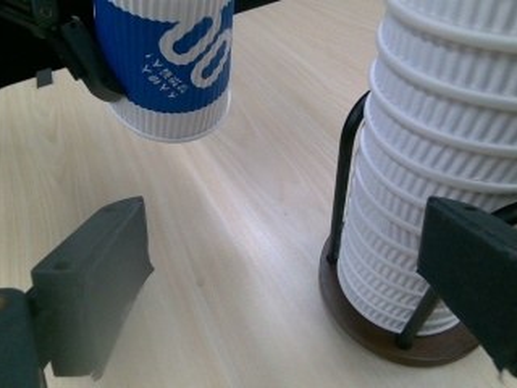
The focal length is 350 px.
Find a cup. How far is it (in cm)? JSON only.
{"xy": [165, 37], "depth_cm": 14.7}
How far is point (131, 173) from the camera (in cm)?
33.3
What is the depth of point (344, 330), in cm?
21.2
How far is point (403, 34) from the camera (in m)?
0.106
